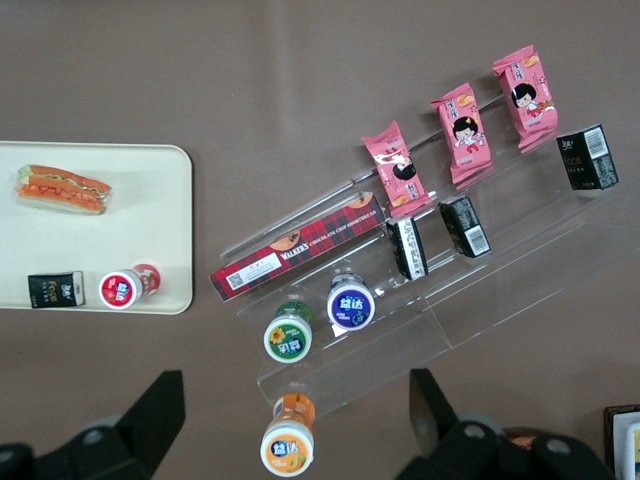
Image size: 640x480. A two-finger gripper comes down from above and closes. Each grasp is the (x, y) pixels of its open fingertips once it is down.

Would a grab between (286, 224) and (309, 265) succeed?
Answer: Yes

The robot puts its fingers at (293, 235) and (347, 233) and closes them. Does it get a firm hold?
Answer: No

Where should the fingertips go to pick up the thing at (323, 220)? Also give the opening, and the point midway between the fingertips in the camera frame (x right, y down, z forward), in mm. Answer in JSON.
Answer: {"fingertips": [[287, 224], [308, 266]], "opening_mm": 64, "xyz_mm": [-36, 7, 523]}

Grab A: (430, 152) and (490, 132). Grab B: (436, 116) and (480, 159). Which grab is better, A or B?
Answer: A

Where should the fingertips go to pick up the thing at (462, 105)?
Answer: [[428, 146], [489, 129]]

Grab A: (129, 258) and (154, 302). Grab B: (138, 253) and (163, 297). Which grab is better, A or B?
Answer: A

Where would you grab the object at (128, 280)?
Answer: [[119, 263], [139, 308]]

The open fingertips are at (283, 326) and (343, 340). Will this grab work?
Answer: No

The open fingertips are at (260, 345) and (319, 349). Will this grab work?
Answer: Yes

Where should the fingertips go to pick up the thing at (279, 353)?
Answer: [[261, 322], [319, 341]]

